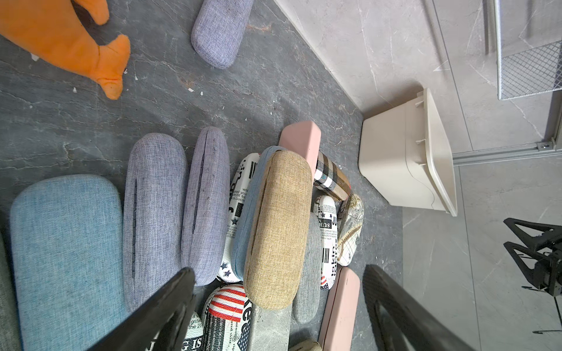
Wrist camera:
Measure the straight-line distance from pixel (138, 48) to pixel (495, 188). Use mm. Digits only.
1007
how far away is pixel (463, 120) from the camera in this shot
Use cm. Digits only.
60.5
